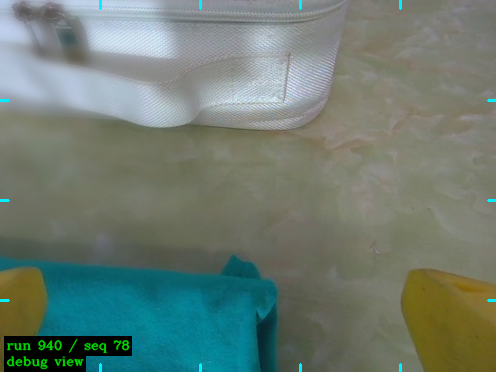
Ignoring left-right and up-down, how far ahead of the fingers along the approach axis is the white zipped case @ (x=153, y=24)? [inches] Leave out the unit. 5
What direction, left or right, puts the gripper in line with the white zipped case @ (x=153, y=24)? left
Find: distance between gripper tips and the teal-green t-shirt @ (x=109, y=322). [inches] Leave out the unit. 2
